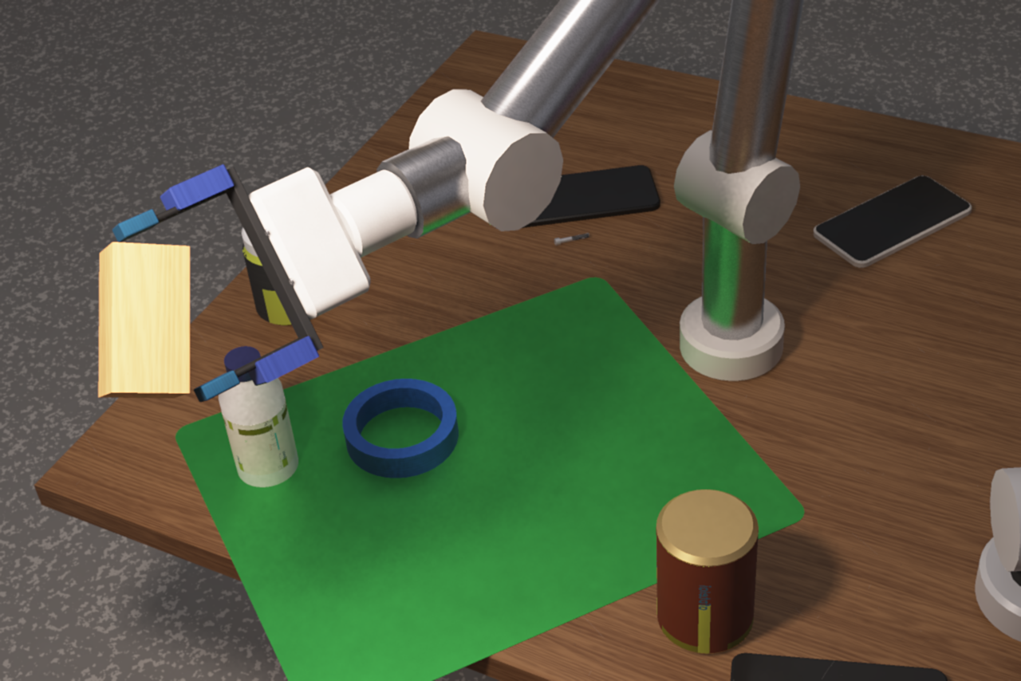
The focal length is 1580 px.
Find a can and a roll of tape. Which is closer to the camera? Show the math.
Can: pixel (706, 570), depth ≈ 112.6 cm
Roll of tape: pixel (404, 457), depth ≈ 133.9 cm
Comparison: 112.6 < 133.9
Closer to the camera: can
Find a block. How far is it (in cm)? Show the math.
Location: (144, 320)
Endpoints: (144, 244), (144, 397)
Size in the image = 397 − 244 = 153 px
Actual size ≈ 9.1 cm
Depth = focal length × actual size ÷ size in the image = 1580 × 9.1 ÷ 153 = 94.0 cm
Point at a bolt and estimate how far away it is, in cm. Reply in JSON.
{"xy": [570, 238], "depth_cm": 158.0}
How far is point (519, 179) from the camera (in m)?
1.038
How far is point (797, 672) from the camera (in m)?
1.167
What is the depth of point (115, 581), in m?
2.097
